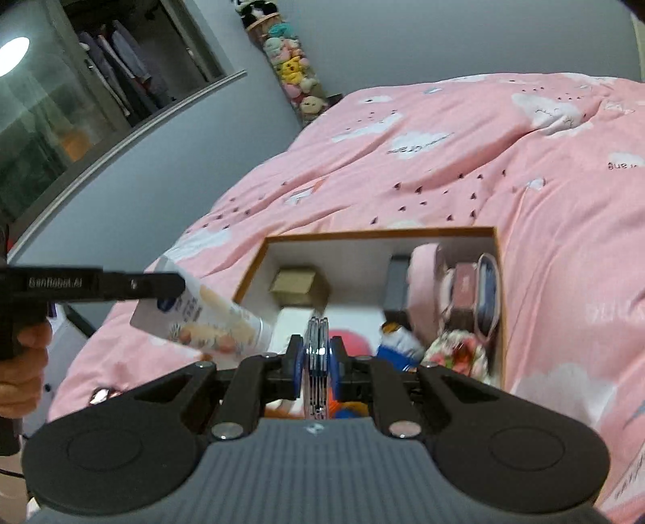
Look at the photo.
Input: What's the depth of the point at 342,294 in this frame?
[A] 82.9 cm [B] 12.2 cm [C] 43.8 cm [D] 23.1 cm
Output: [C]
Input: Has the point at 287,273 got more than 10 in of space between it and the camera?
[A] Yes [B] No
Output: [A]
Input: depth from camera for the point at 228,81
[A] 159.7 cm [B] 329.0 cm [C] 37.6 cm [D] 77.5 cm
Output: [A]
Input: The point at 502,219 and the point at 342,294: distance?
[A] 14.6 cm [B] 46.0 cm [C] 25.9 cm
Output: [C]
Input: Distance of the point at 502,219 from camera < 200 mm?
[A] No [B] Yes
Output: [A]
